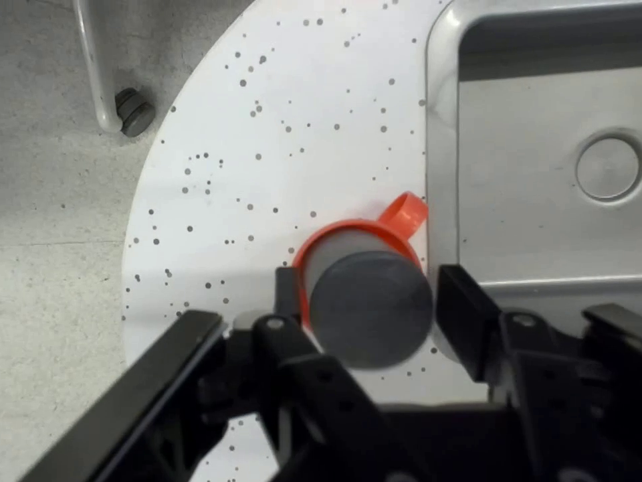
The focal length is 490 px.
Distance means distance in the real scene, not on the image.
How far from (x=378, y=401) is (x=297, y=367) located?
176 mm

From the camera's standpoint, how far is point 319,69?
23.6 cm

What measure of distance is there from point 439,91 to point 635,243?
0.576 ft

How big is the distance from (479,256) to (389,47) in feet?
0.47

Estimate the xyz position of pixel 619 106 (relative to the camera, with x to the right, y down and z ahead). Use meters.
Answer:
(0.175, -0.079, 0.301)

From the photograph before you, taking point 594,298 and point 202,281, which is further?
point 594,298

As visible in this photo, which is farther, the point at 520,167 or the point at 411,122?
the point at 520,167

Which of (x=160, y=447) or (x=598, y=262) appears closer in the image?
(x=160, y=447)

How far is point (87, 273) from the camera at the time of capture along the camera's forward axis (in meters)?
0.82

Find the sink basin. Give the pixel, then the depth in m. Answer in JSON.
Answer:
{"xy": [444, 146], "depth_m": 0.237}

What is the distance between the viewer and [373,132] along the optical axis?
241mm

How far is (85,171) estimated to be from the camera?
794 mm

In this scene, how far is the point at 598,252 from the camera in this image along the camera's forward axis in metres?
0.32

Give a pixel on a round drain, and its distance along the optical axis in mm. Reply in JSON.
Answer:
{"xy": [609, 167], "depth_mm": 307}

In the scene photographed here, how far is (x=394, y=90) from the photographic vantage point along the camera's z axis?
238 mm

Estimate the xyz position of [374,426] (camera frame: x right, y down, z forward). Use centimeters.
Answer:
(0.9, 3.1, 8.3)

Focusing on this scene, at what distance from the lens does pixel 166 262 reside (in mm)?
250

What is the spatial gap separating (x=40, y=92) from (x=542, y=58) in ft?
2.51

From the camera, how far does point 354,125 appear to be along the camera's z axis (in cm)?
24.0
